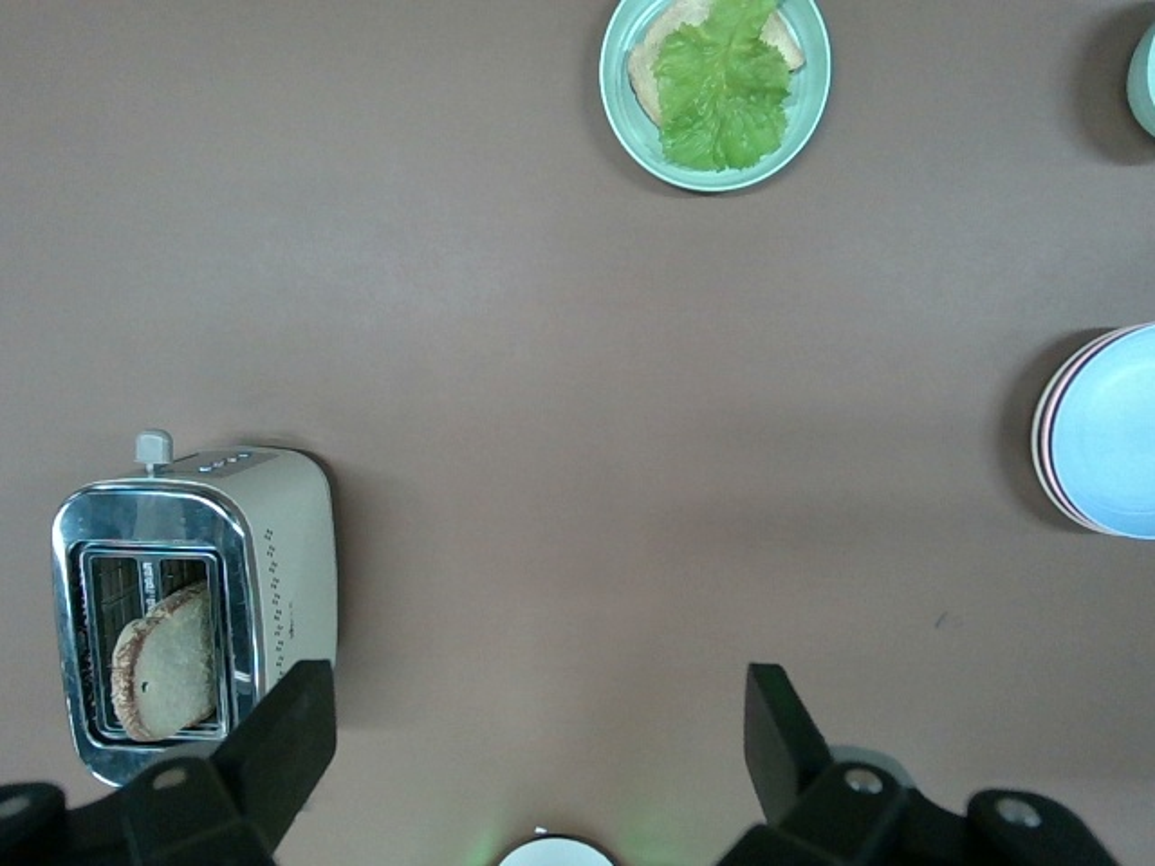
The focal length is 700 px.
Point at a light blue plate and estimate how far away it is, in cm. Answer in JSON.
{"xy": [1105, 415], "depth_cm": 63.6}
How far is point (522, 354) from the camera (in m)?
0.66
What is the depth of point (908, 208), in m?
0.64
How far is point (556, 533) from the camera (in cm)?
68.8
